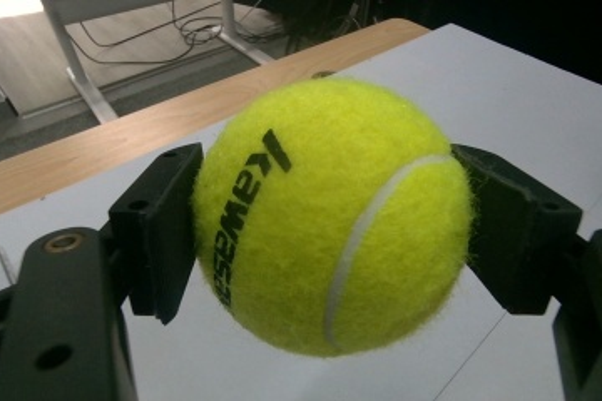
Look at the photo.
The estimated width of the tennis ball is 65 millimetres.
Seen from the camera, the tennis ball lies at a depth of 71 millimetres.
